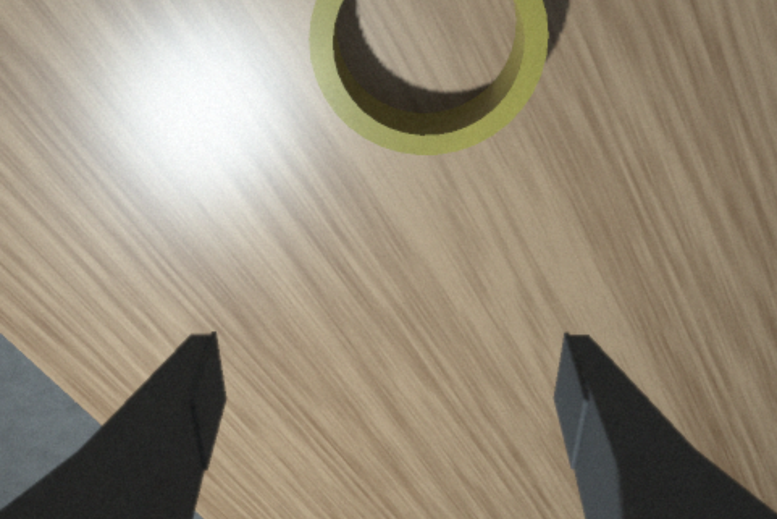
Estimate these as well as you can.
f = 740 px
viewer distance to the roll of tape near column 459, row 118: 323 mm
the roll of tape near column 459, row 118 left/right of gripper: right
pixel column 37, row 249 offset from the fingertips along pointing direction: 200 mm
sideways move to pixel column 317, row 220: left 38 mm
